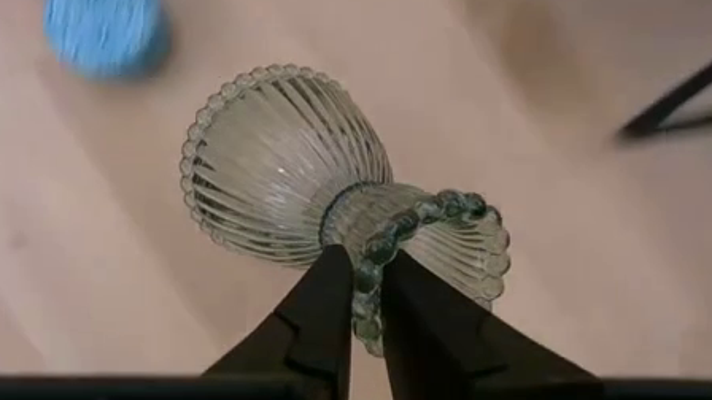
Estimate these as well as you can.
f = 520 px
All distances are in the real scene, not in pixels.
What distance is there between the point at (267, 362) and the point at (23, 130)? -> approx 306 mm
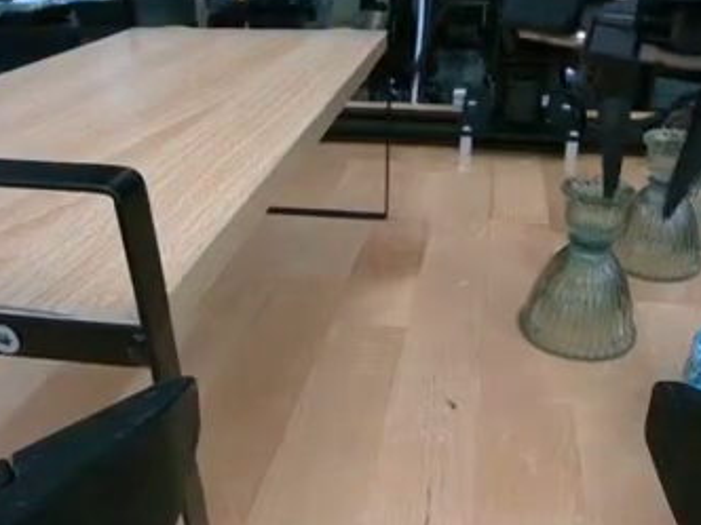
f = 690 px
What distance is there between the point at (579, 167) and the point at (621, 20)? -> approx 355 mm
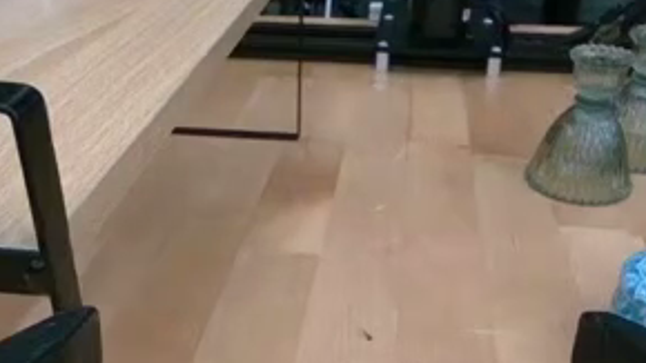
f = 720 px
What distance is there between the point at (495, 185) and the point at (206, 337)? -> approx 252 mm
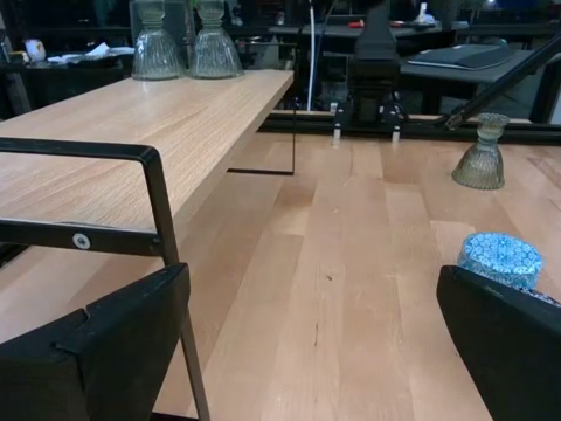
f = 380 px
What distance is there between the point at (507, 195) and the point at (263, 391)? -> approx 435 mm
